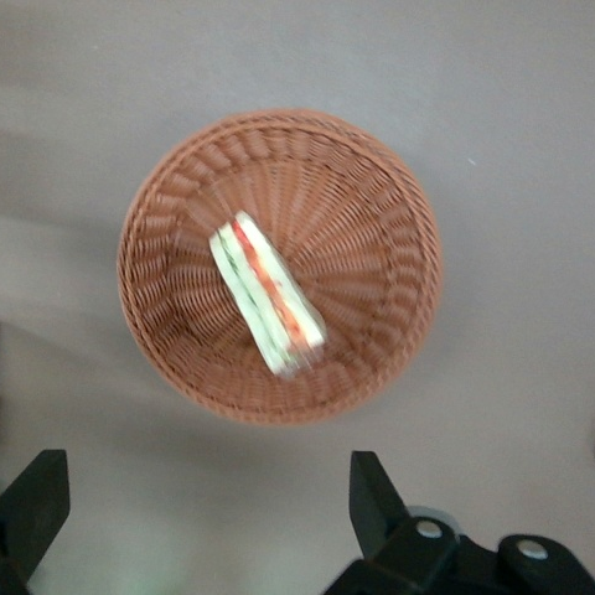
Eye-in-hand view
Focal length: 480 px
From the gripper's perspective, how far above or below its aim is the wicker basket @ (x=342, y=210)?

up 3.6 inches

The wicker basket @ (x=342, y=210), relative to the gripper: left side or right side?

right

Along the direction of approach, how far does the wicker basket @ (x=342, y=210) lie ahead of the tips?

12.3 inches

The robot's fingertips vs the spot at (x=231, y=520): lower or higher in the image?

higher

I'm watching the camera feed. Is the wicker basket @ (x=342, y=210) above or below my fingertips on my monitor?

above

